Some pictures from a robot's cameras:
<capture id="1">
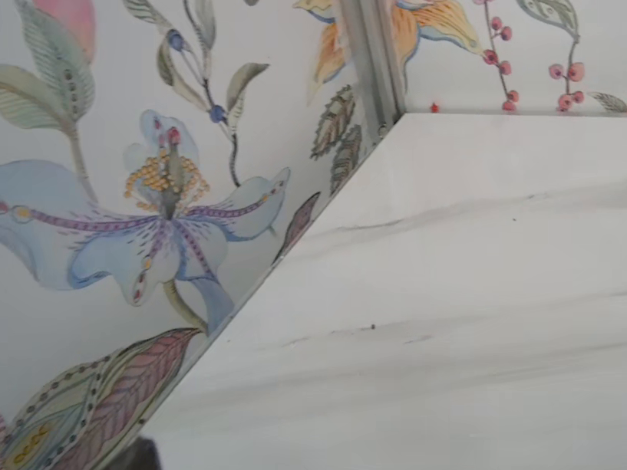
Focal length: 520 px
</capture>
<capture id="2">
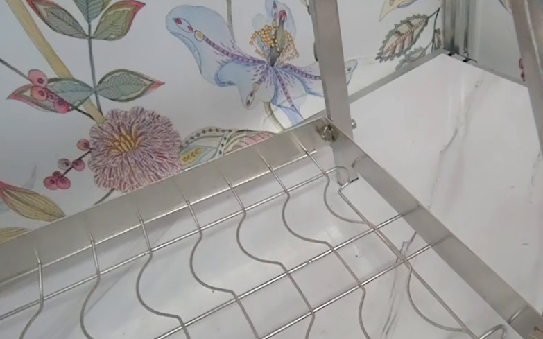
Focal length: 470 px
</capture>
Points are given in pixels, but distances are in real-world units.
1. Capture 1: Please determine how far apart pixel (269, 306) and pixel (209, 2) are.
20.5 cm
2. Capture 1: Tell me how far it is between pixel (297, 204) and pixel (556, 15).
28.8 cm
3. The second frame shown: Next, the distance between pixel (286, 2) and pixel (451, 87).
21.6 cm
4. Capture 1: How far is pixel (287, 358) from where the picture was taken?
30.8 cm
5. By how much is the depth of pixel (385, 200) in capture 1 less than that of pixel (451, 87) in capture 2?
17.6 cm
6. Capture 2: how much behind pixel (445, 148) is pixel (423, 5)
18.8 cm
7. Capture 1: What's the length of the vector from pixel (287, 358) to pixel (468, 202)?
16.4 cm
